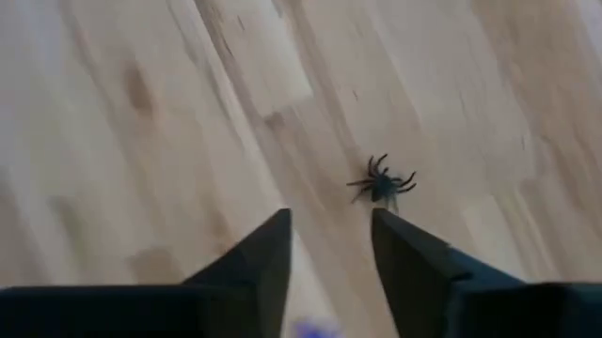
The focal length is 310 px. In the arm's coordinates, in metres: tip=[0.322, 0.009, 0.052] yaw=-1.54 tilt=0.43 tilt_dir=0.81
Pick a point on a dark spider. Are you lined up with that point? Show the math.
Dark spider: at (386, 187)
Going straight down, the gripper lands at: (360, 196)
Gap right in the image ≈ 0.013 m
Gap up in the image ≈ 0.006 m
Image right, in the arm's axes = (cos(yaw), sin(yaw)) = (cos(-1.54), sin(-1.54)) = (0.031, -1.000)
Image up, in the arm's axes = (-sin(yaw), cos(yaw)) = (1.000, 0.031)
Move = gap right · image right + gap up · image up = 0.013 · (0.031, -1.000) + 0.006 · (1.000, 0.031) = (0.006, -0.013) m
New position = tip + move = (0.322, 0.009) + (0.006, -0.013) = (0.328, -0.004) m
Length of the move = √(0.006² + (-0.013)²) = 0.014 m
Lined up (within 0.02 m)? 0.014 < 0.02, so yes
